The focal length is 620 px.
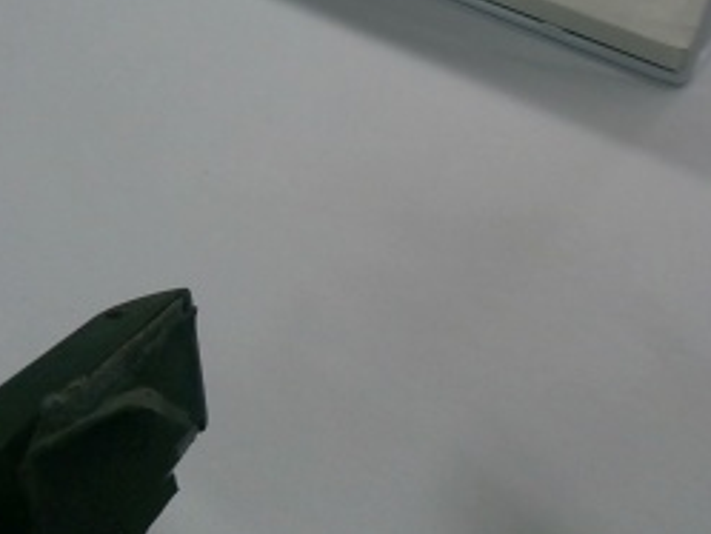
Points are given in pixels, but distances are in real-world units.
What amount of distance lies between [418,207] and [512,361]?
0.208 ft

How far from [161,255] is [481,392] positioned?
0.108 m

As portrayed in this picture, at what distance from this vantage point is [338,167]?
220 millimetres

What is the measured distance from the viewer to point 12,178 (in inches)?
9.06

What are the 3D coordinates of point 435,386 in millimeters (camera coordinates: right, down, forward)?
(22, 32, 165)

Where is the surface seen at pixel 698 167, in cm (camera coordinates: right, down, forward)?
(12.0, -3.5, 20.4)

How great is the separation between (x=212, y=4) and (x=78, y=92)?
7.4 centimetres

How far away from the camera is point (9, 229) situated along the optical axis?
21.5cm

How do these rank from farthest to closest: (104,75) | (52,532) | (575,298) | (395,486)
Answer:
(104,75)
(575,298)
(395,486)
(52,532)

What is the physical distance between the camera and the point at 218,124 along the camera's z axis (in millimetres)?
239

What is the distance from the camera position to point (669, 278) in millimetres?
177

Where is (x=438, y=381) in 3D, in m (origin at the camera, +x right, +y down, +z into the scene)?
(0.023, 0.031, 0.167)

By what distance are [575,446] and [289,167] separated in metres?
0.132

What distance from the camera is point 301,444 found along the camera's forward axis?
0.161 meters

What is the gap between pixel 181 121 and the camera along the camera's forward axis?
0.793ft

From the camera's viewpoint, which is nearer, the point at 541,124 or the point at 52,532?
the point at 52,532

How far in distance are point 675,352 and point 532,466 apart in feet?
0.177

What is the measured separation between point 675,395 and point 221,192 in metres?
0.155

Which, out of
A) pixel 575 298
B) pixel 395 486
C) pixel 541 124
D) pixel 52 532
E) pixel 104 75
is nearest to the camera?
pixel 52 532

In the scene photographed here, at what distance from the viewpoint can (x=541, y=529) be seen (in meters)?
0.140

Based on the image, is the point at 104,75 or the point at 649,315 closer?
the point at 649,315

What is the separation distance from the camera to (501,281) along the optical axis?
0.184m
